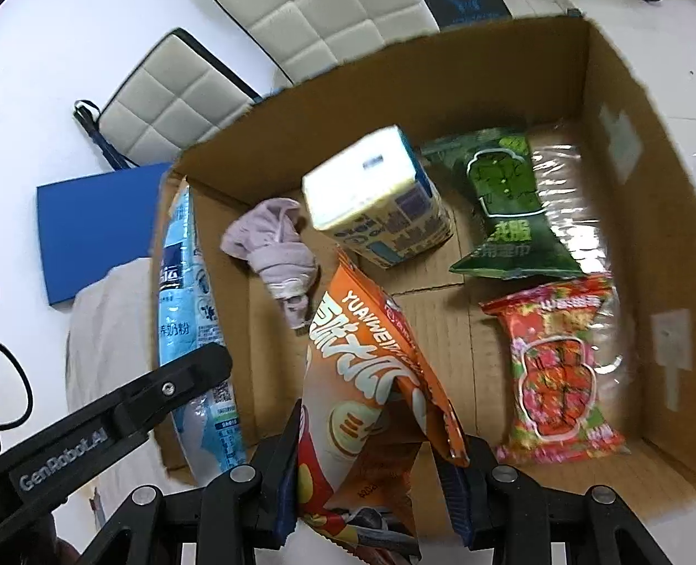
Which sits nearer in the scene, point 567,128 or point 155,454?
point 567,128

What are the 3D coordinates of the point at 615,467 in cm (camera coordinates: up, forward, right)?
(-9.5, 11.9, 14.3)

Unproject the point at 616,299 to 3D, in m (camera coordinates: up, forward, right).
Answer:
(-0.005, 0.165, 0.168)

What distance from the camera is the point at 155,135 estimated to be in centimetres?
74.6

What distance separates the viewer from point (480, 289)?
0.212 meters

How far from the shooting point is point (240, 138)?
0.746 feet

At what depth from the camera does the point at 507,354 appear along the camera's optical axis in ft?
0.633

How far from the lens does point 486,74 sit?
170 millimetres

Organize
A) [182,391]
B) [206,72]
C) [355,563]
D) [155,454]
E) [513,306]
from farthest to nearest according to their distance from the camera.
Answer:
[206,72] > [155,454] > [355,563] > [513,306] > [182,391]

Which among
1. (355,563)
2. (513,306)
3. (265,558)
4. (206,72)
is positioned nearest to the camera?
(513,306)

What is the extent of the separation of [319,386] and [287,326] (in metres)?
0.202

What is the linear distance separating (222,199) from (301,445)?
26.6 cm

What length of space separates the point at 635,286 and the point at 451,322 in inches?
5.08

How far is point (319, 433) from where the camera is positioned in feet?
0.259

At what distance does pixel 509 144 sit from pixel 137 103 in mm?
871

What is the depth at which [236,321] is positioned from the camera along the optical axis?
0.944 ft

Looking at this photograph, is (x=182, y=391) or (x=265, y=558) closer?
(x=182, y=391)

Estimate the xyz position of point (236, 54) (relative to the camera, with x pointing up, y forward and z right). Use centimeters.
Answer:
(56.3, 66.0, -27.7)

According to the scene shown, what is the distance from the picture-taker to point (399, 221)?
0.585 ft

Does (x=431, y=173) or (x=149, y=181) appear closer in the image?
(x=431, y=173)

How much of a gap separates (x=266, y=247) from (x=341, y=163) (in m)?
0.104

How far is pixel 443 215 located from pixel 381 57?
10.3 cm

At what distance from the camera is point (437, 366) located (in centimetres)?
21.5
